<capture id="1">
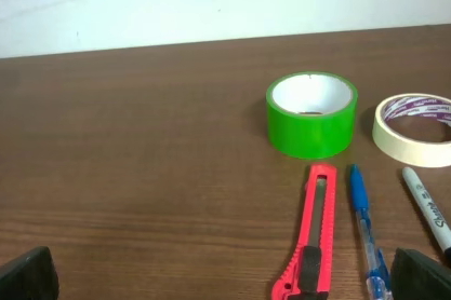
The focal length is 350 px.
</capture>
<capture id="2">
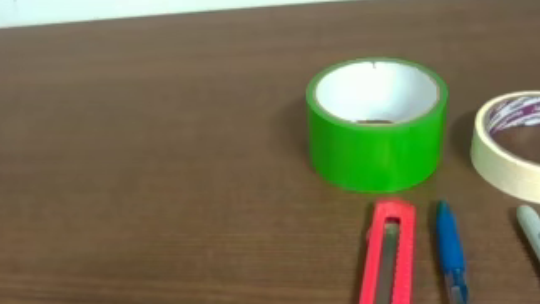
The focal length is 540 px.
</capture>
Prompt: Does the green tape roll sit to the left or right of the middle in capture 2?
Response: right

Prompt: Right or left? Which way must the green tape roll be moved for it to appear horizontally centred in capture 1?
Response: left

